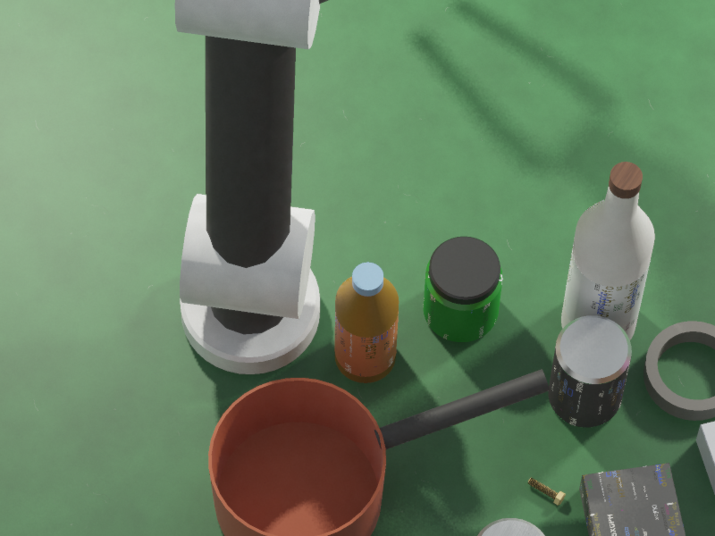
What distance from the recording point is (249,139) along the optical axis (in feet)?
8.612

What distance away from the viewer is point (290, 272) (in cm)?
277.3

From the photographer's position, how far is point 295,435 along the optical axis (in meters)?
2.872

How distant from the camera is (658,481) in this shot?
2818mm

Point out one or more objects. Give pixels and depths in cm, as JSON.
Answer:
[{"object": "can", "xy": [589, 371], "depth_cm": 279.1}, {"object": "bolt", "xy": [547, 490], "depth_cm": 284.2}]

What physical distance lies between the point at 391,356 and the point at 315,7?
48.2 centimetres

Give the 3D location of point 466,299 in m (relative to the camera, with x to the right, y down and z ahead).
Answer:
(0.107, 0.031, 2.842)

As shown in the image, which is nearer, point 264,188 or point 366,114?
point 264,188

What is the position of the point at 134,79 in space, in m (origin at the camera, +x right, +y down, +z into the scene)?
(-0.236, -0.199, 3.065)

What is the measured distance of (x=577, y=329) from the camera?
9.226 ft

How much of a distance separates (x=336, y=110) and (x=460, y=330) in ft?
0.996

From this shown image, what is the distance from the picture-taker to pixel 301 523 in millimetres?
2829

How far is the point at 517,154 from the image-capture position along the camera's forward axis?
9.936ft

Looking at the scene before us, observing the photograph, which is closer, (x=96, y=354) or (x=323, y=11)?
(x=96, y=354)

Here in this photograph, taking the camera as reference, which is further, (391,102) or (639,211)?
(391,102)

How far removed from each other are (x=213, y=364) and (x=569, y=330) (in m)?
0.365

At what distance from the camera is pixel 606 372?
9.157 ft

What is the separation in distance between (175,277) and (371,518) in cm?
35.2
